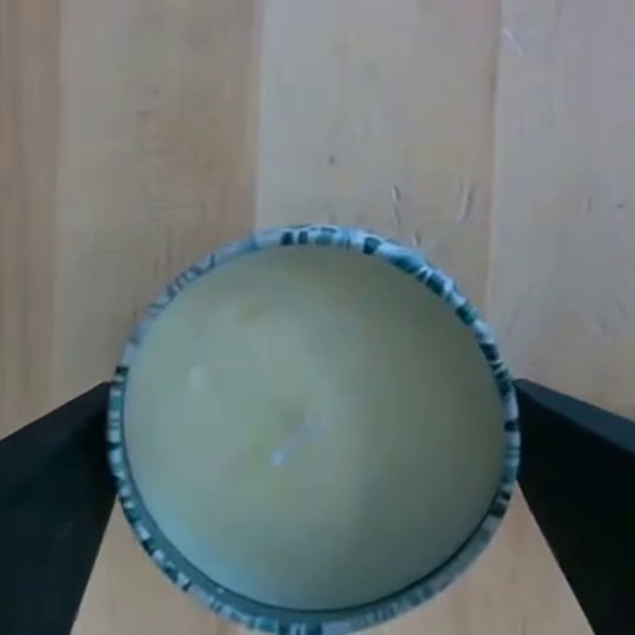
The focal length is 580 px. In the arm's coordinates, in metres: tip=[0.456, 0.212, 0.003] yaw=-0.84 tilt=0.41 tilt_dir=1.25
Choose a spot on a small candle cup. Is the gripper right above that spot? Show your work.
Small candle cup: at (314, 431)
Spot straight below the gripper: (330, 412)
Gap right in the image ≈ -0.001 m
Gap up in the image ≈ -0.001 m
Image right, in the arm's axes = (cos(yaw), sin(yaw)) = (cos(-0.84), sin(-0.84)) = (0.667, -0.745)
Image up, in the arm's axes = (-sin(yaw), cos(yaw)) = (0.745, 0.667)
Move = gap right × image right + gap up × image up = -0.001 × (0.667, -0.745) + (-0.001) × (0.745, 0.667) = (-0.001, 0.000) m
Target = tip + move = (0.456, 0.212) + (-0.001, 0.000) = (0.455, 0.212) m
Length of the move = √((-0.001)² + 0.000²) = 0.001 m
Lined up (within 0.02 m)? 0.001 < 0.02, so yes
